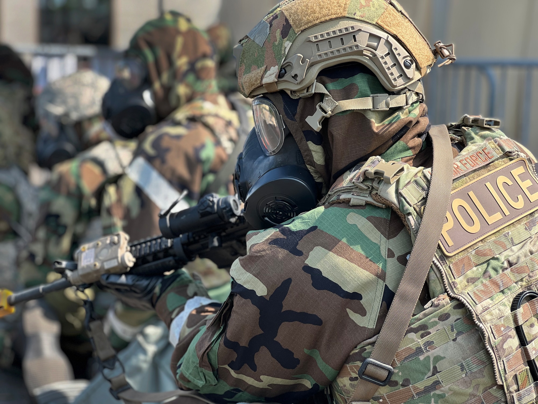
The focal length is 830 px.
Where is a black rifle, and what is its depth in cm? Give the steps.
Position in the image: (159, 252)
Endpoints: (7, 299), (243, 219)
Size in the image = √((243 - 7)² + (299 - 219)²) = 249 px
Actual size ≈ 46.5 cm
Distance from the camera = focal length · actual size / size in the image = 830 · 46.5 / 249 = 155.0 cm
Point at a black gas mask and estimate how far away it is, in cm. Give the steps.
Position in the image: (272, 171)
Endpoints: (263, 98), (279, 223)
Size in the image = √((279 - 263)² + (223 - 98)²) = 126 px
Actual size ≈ 19.8 cm
Distance from the camera = focal length · actual size / size in the image = 830 · 19.8 / 126 = 130.4 cm
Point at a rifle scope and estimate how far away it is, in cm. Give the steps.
Position in the image: (200, 216)
Endpoints: (159, 229), (239, 203)
Size in the image = √((239 - 159)² + (229 - 203)²) = 84 px
Actual size ≈ 15.1 cm
Distance from the camera = focal length · actual size / size in the image = 830 · 15.1 / 84 = 149.2 cm
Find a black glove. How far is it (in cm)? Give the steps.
Position in the image: (131, 288)
Endpoints: (96, 282), (152, 293)
Size in the image = √((152 - 96)² + (293 - 282)²) = 57 px
Actual size ≈ 10.6 cm
Distance from the camera = focal length · actual size / size in the image = 830 · 10.6 / 57 = 154.4 cm
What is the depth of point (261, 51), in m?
1.282
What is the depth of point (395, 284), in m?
1.164
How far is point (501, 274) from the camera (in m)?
1.164
